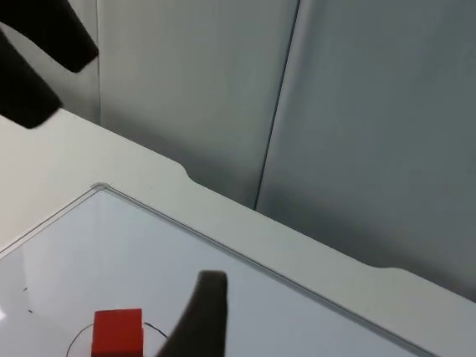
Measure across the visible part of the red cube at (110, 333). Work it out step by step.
Actual size: about 4.9 cm
Edge pixels: (93, 333), (142, 333)
Size in the image = 142 - 93 = 49 px
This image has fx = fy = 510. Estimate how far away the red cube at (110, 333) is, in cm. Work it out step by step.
Depth = focal length * actual size / size in the image = 510 * 4.9 / 49 = 51.0 cm
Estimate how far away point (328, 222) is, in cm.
87.1
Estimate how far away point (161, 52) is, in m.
0.914
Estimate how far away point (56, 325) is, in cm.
63.0
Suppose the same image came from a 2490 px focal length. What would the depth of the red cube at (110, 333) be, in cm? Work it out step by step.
Depth = focal length * actual size / size in the image = 2490 * 4.9 / 49 = 249.0 cm
